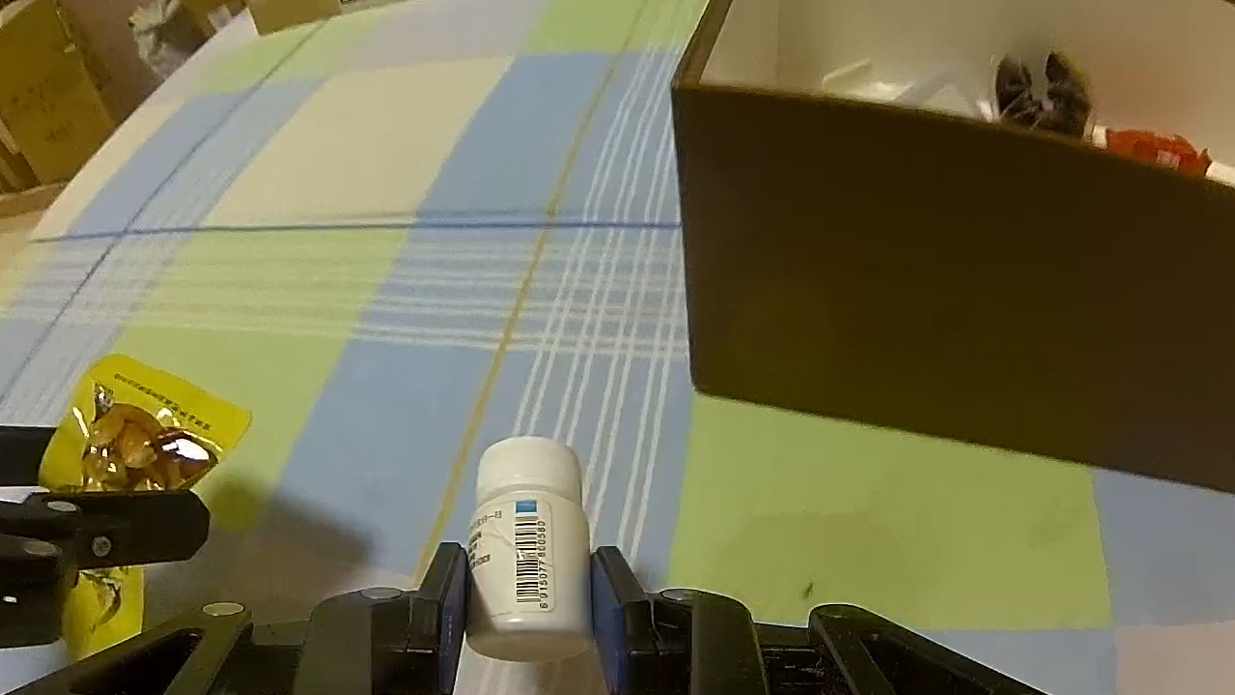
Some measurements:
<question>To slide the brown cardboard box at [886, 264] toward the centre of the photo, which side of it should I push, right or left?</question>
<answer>Right</answer>
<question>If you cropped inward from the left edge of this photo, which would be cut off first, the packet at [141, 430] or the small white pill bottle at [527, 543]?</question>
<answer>The packet</answer>
